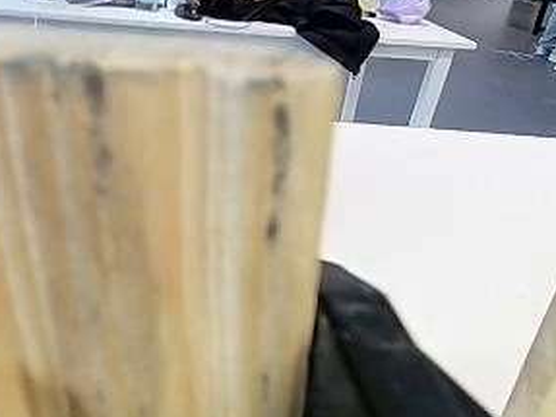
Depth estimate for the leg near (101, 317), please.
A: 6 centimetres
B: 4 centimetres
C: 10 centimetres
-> A
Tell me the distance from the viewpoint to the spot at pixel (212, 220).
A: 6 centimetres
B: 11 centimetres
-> A
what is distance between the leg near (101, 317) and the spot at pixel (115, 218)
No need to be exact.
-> 1 centimetre.
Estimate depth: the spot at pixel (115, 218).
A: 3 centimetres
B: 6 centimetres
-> B
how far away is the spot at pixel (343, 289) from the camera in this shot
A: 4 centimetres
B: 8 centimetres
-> B
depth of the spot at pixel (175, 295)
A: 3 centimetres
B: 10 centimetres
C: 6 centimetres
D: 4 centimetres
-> C
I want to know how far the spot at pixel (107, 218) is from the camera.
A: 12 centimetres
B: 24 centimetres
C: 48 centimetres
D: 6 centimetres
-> D
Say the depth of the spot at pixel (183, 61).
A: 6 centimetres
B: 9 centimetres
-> A
